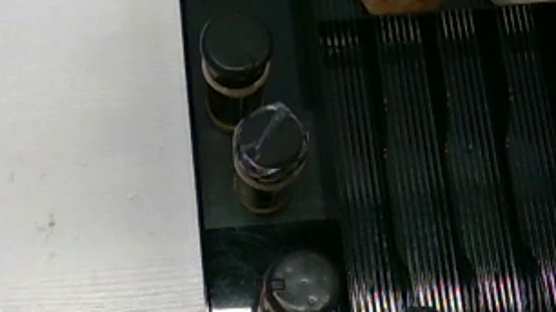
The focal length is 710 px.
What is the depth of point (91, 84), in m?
0.51
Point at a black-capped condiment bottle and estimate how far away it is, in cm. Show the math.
Pixel: (237, 44)
Opposite edges: (202, 72), (269, 72)
Size in the image = 269 - 202 = 67 px
Real size ≈ 3.9 cm
Depth = focal length · real size / size in the image = 710 · 3.9 / 67 = 41.3 cm
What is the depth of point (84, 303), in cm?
48.1
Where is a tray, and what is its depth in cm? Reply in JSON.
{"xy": [482, 182], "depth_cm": 48.7}
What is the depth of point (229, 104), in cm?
44.7
